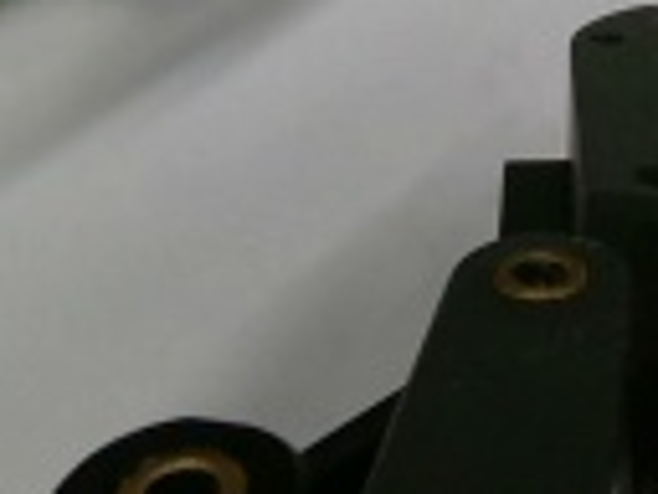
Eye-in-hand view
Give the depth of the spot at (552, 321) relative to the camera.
7.1 centimetres

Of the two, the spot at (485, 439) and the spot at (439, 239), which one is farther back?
The spot at (439, 239)

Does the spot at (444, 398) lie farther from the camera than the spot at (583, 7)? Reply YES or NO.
NO

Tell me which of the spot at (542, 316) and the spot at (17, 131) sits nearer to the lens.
The spot at (542, 316)

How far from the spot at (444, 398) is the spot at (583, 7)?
10.1 centimetres

